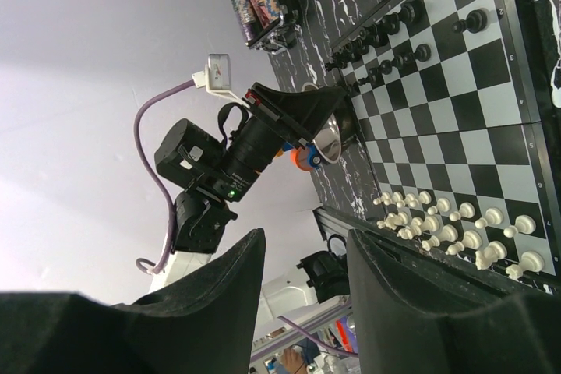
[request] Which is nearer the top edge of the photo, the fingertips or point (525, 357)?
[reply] The fingertips are nearer the top of the photo than point (525, 357).
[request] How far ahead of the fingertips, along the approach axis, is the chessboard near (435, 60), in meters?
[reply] The gripper's remaining advance to be level with the chessboard near (435, 60) is 0.202m.
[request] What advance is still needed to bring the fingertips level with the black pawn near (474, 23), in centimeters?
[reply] The gripper's remaining advance to be level with the black pawn near (474, 23) is 17.0cm.
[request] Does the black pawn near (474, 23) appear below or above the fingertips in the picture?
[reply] In the picture, the black pawn near (474, 23) is above the fingertips.
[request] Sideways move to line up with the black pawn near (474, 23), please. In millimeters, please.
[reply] Centering the tool tip on the black pawn near (474, 23) calls for a sideways translation of 123mm right.
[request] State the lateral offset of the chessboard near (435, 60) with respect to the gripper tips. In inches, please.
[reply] The horizontal offset in the image from the tool tip to the chessboard near (435, 60) is 4.5in right.
